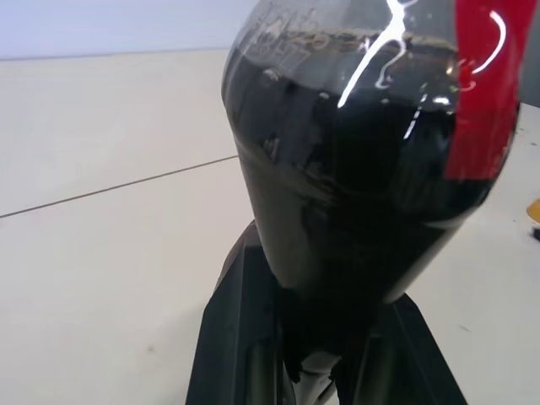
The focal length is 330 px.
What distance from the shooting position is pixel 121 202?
24.7 centimetres

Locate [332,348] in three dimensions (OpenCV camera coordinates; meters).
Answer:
(0.013, 0.029, 0.067)

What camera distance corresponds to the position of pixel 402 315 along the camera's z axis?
0.220 feet

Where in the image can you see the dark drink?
(353,186)

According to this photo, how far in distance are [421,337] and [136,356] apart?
14.0 cm

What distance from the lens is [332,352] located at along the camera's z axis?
0.220 feet

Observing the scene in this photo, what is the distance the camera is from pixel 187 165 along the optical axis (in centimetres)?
29.6

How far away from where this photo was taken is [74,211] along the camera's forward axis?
23.6cm

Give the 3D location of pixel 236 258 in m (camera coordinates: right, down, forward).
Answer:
(-0.007, 0.011, 0.070)

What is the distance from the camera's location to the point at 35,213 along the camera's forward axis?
23.0cm

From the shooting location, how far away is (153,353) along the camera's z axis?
0.160m

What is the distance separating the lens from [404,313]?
6.8cm
